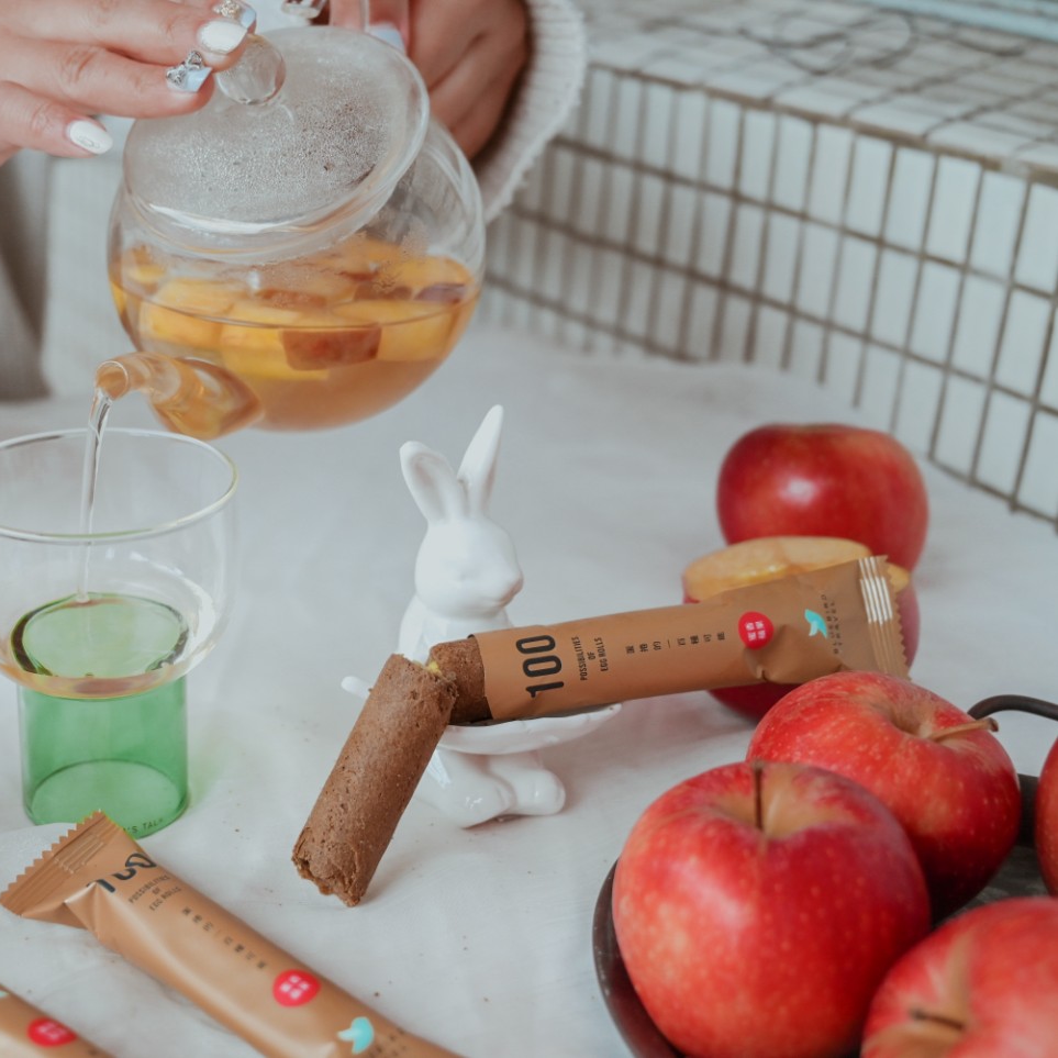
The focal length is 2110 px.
Give the depth of the white ceramic rabbit figurine relative to the camera. Answer in inches.
Answer:
22.2 inches
how far behind the spot at pixel 660,887, depth-wise, is the cut apple half at 786,565? Answer in inches.
Answer:
6.2 inches
What depth does the camera see the spot at pixel 727,80 at? Answer in inches.
Answer:
32.7 inches
